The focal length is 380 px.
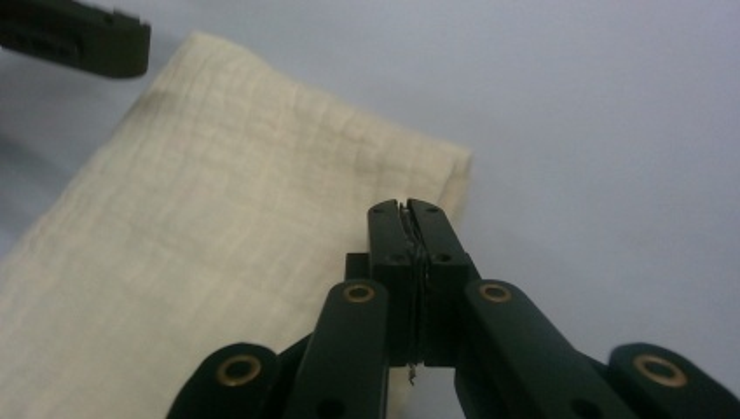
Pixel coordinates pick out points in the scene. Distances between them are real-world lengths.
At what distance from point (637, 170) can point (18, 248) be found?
0.816ft

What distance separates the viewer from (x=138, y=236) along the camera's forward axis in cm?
14.9

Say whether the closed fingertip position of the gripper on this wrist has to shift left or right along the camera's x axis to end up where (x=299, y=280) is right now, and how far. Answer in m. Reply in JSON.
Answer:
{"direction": "left", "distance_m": 0.031}

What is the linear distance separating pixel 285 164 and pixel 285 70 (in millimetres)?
60

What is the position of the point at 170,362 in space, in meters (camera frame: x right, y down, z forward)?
(-0.060, 0.046, 0.113)

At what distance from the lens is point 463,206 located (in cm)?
14.4

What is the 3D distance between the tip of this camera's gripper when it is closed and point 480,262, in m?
0.04

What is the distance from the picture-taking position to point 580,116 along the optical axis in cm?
16.1

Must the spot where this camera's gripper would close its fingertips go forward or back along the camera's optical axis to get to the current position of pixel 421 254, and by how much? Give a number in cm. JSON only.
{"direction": "back", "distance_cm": 2.9}

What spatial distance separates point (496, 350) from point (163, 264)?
0.428 feet

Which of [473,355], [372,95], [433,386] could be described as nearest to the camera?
[473,355]

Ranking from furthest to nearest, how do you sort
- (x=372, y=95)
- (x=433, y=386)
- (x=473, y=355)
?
(x=372, y=95), (x=433, y=386), (x=473, y=355)

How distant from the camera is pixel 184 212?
0.15 meters

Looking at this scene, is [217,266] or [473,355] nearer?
[473,355]

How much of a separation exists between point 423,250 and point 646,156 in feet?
0.40

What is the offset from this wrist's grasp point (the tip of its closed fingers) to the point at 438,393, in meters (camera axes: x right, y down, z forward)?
(0.014, 0.053, 0.010)

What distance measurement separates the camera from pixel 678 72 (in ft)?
0.55

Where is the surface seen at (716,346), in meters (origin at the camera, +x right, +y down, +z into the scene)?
(0.108, 0.043, 0.118)

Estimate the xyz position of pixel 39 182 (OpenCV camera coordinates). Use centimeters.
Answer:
(-14.9, -1.2, 17.0)

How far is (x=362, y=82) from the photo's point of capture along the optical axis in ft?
0.59

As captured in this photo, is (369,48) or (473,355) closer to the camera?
(473,355)

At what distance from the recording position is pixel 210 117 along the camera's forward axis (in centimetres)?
16.7

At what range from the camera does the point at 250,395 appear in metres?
0.05

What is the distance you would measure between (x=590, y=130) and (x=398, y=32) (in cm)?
10.4

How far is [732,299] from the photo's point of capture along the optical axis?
124 mm

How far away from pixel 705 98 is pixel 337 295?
0.18 m
